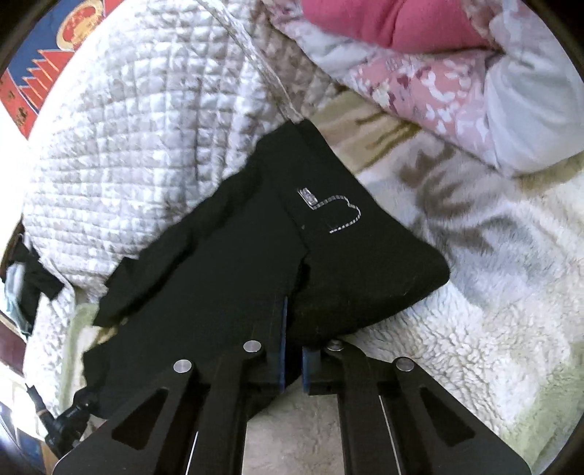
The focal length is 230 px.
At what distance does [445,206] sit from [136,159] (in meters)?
0.477

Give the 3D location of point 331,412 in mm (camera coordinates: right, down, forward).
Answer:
(23, 94, 98)

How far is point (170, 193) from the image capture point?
1.225 feet

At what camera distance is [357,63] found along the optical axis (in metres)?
0.238

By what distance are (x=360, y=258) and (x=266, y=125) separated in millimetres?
338

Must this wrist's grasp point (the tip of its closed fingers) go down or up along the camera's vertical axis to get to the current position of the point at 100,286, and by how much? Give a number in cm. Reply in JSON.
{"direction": "down", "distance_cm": 8.3}

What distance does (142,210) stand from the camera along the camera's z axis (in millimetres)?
383

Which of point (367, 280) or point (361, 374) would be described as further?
point (367, 280)

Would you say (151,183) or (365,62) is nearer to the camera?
(365,62)

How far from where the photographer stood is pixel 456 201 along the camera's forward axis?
116mm

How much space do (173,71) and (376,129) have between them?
0.336 m

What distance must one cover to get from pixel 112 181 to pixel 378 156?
498 mm

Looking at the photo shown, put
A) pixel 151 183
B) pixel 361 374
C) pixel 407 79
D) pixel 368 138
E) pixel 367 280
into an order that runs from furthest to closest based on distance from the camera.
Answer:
pixel 151 183, pixel 368 138, pixel 407 79, pixel 367 280, pixel 361 374

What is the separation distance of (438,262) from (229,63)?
411mm

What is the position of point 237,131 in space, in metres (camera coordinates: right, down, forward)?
(-0.093, -0.198, 0.351)

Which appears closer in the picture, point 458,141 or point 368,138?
point 458,141

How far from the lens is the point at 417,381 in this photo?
0.057 meters

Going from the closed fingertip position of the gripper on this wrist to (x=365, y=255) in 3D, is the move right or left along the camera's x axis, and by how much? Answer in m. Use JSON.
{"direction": "right", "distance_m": 0.039}

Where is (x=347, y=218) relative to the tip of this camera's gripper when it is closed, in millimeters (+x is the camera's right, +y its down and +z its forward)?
(36, -53, 11)

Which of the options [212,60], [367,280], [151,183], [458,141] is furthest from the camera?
[151,183]

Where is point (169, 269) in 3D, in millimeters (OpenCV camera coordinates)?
(-154, 32, 256)

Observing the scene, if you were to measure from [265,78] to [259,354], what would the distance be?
388mm

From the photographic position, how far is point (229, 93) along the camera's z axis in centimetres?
31.5

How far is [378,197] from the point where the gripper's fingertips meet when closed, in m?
0.100

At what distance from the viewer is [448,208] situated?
0.117 meters

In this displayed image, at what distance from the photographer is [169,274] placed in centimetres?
25.5

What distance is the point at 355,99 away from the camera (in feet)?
0.942
